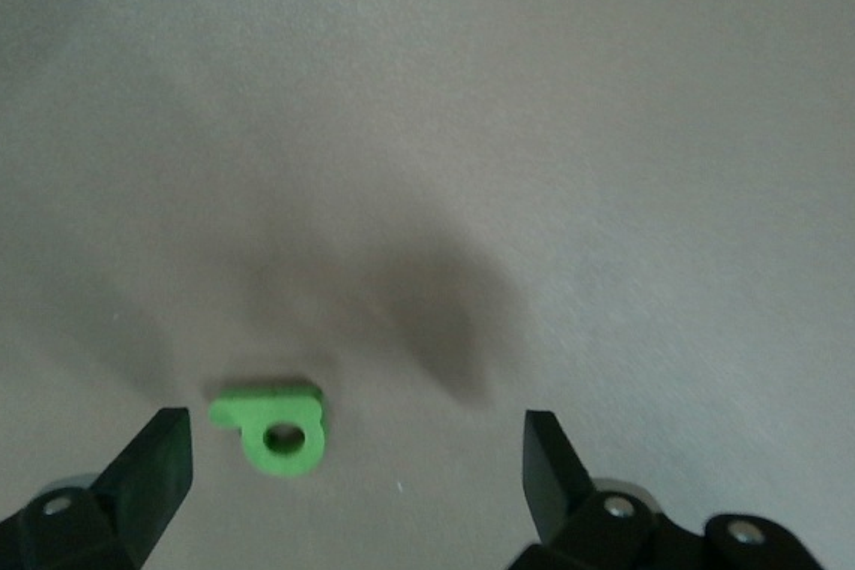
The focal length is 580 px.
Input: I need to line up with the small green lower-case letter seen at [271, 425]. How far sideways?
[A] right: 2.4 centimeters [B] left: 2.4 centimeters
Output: [B] left: 2.4 centimeters
